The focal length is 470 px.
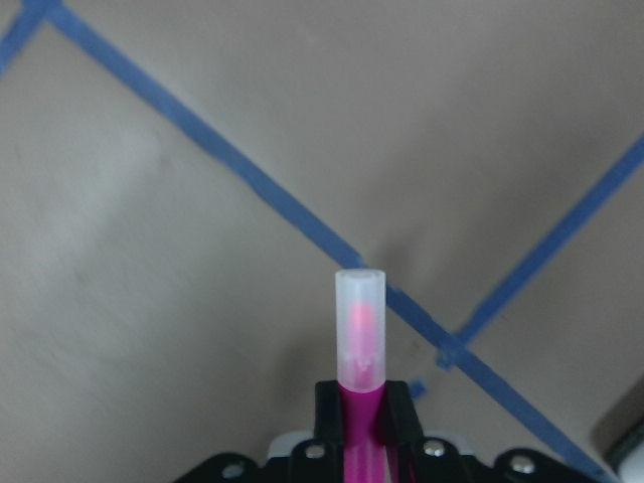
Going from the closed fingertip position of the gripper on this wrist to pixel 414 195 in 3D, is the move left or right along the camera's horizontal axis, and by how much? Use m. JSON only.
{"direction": "right", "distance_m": 0.029}

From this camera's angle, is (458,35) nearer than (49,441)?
Yes

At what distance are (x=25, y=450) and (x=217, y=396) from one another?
0.099 meters

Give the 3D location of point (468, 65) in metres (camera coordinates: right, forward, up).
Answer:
(0.065, 0.210, 0.080)

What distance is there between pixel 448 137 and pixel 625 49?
9.0 centimetres

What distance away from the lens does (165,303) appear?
22.1cm

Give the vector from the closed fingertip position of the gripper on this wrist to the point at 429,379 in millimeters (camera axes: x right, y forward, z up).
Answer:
(39, 71, -10)

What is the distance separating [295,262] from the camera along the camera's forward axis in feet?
0.722

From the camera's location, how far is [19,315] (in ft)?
0.718

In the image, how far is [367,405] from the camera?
14.1 centimetres

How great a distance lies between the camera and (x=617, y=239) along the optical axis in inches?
8.86

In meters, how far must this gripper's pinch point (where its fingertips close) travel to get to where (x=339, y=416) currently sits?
0.029

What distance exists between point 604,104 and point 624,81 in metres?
0.014

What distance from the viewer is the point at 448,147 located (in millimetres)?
215

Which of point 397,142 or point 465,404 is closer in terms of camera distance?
point 397,142

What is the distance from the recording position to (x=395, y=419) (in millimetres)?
129

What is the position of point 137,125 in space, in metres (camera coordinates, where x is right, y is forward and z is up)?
(-0.083, 0.208, 0.053)

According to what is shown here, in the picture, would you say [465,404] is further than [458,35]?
Yes

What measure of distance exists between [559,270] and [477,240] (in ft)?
0.144

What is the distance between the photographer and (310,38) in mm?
205

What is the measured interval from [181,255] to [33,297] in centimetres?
7.2

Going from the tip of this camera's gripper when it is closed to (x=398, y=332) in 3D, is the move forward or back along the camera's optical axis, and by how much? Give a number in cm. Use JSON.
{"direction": "forward", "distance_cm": 6.7}

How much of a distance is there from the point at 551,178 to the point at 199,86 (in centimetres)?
16.7

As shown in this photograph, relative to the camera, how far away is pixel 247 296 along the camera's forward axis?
0.222 m

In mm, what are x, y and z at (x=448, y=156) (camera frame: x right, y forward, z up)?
(57, 216, 40)
